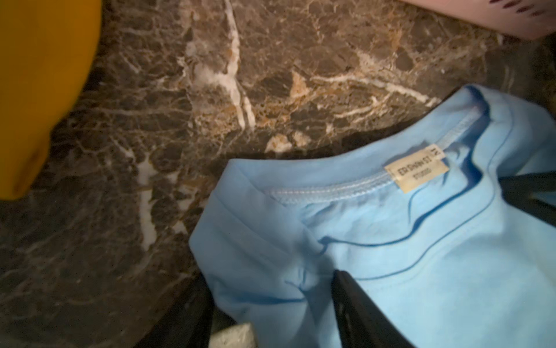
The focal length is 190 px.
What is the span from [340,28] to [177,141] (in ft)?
0.387

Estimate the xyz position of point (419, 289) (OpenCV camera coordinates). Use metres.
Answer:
(0.080, 0.062, 0.106)

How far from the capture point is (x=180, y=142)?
0.096m

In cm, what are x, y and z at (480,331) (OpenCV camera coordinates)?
(11.6, 8.5, 10.9)

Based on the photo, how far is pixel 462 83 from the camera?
0.154 metres

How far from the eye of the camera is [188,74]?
3.85 inches

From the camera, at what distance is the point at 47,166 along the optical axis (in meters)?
0.081

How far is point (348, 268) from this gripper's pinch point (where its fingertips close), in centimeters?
3.9

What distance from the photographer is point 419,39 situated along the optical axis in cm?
14.2

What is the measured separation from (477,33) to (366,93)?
12.9cm

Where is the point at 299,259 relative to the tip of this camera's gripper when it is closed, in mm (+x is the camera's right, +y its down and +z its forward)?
(12, -10, -2)

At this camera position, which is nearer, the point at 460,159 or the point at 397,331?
the point at 397,331

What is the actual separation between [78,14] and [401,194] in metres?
0.170

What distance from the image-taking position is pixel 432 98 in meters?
0.144

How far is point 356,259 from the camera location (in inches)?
4.00

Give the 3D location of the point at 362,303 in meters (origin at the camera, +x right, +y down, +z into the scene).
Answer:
(0.033, 0.046, 0.071)

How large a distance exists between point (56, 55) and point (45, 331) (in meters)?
0.103

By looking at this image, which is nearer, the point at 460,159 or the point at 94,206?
the point at 94,206

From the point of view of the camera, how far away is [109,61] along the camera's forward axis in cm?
8.9

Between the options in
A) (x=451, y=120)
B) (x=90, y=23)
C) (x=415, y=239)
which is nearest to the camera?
(x=90, y=23)

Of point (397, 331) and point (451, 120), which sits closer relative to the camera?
point (397, 331)

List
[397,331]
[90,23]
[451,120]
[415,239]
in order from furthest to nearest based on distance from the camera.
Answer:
[451,120]
[415,239]
[90,23]
[397,331]

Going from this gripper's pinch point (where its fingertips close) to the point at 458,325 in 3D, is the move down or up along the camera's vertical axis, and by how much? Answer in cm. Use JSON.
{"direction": "down", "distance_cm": 3.0}

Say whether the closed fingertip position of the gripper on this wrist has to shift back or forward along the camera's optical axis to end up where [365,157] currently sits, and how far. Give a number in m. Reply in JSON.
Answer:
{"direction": "forward", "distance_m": 0.021}

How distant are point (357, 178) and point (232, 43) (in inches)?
3.81

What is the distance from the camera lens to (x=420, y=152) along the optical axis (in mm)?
122

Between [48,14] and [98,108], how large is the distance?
0.109 ft
